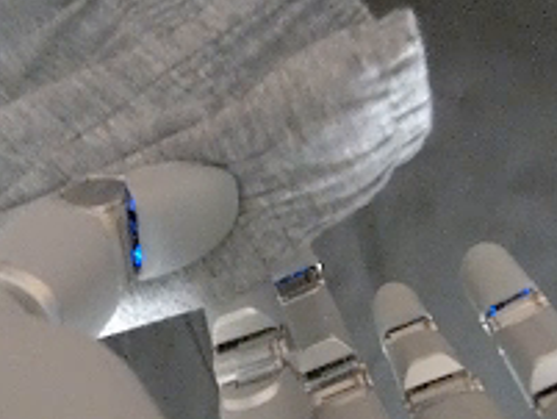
camera-to-pixel <436, 134> distance ... 574 millimetres
direct distance pixel <500, 31>–pixel <314, 170> ... 471 millimetres
estimated 3D distance, pixel <466, 62> to pixel <383, 273> ... 173 millimetres
pixel <500, 31> distance from viewpoint ... 562 millimetres
